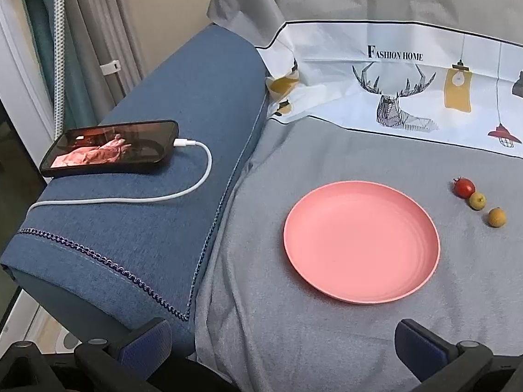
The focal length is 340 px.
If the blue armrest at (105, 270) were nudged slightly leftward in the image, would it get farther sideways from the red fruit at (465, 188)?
Yes.
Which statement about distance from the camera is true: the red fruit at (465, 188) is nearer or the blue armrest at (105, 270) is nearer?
The blue armrest is nearer.
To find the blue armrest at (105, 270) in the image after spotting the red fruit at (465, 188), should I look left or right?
Left.
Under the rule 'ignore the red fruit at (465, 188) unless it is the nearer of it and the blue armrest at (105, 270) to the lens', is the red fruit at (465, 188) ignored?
Yes.
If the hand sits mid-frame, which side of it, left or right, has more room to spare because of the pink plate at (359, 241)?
Left.
